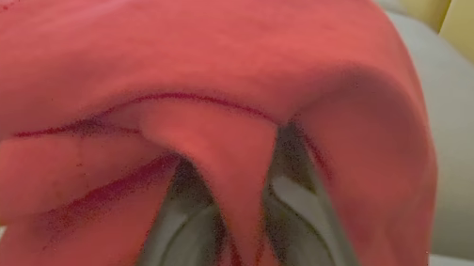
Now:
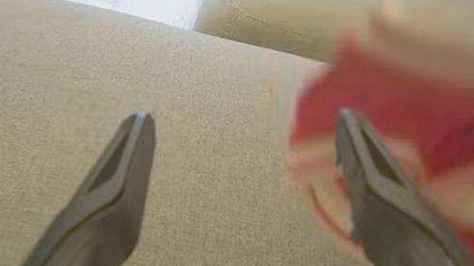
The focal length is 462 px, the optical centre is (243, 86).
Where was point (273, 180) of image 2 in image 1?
out of view
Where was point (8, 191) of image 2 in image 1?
out of view
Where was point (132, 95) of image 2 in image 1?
out of view
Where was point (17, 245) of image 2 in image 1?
out of view
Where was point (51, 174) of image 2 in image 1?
out of view
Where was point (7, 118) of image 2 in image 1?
out of view
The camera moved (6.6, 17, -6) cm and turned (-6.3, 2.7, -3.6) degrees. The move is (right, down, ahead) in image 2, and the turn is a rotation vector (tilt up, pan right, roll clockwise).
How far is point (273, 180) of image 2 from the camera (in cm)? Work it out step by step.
Match in image 1: out of view, so can't triangulate
Depth ~ 30.4 cm
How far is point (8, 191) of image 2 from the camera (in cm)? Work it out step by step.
Match in image 1: out of view, so can't triangulate
Depth ~ 24.9 cm
